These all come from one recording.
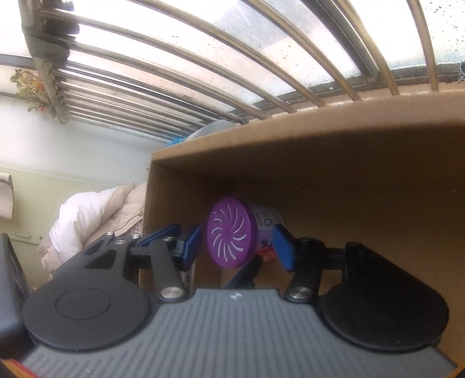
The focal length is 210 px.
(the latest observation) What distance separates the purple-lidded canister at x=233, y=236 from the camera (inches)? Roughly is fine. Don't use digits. eight inches
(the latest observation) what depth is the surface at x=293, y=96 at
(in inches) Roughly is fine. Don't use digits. twenty-eight inches
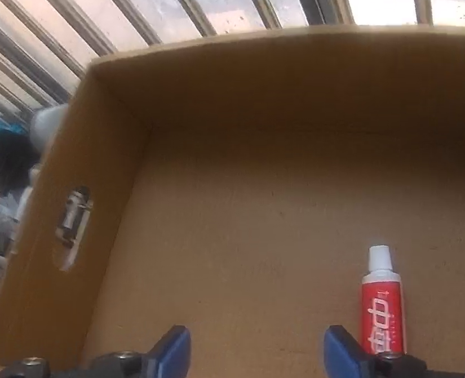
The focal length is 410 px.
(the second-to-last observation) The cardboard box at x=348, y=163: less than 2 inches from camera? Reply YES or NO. NO
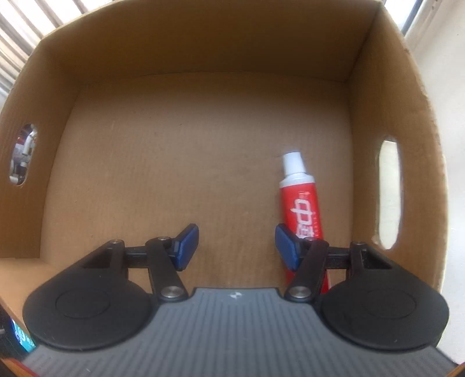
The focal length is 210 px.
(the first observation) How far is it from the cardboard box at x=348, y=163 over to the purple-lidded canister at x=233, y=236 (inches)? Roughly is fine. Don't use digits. five inches
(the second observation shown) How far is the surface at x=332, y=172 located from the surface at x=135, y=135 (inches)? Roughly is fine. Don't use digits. eight inches
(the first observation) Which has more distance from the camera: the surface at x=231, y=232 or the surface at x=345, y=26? the surface at x=345, y=26
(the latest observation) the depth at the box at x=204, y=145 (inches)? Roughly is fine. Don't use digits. eight inches
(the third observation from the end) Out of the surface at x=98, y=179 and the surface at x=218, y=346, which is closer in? the surface at x=218, y=346
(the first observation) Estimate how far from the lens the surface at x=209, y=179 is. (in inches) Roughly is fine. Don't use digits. eleven inches
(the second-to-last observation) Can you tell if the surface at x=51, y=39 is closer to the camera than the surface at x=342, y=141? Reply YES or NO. NO
